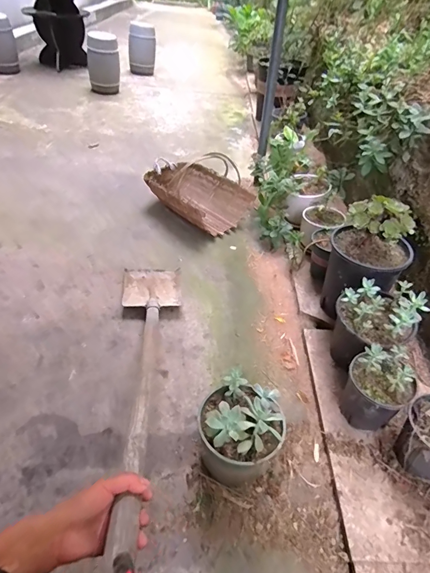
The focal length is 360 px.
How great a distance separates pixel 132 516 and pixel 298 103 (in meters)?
2.150

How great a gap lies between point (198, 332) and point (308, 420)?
431 mm

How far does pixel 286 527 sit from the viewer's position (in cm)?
79.8

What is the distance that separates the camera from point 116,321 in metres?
1.218

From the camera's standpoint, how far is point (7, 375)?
3.371ft

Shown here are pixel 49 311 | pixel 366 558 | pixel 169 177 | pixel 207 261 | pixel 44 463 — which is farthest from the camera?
pixel 169 177

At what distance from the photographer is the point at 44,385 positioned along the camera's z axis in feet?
3.398

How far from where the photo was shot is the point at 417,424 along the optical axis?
0.813m

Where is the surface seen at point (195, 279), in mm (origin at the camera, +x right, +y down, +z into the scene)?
(-74, -29, 1413)

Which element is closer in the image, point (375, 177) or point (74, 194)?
point (375, 177)

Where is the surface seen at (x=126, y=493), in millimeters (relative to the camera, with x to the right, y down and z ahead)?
(-103, 240, 420)

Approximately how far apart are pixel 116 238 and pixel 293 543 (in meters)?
1.295

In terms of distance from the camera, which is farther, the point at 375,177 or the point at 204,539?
the point at 375,177

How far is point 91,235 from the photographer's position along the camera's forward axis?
162.4cm

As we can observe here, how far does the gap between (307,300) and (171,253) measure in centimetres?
59.3

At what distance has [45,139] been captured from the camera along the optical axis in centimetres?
251.0

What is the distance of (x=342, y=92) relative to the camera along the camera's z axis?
1.780m

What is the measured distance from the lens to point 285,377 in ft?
3.600

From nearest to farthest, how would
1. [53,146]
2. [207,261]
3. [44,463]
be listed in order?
[44,463] < [207,261] < [53,146]

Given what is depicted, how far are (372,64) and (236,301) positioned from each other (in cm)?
119.9

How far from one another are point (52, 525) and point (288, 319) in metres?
0.989

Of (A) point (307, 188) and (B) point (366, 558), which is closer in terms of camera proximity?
(B) point (366, 558)

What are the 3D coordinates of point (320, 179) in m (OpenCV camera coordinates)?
(0.481, -0.487, 1.658)
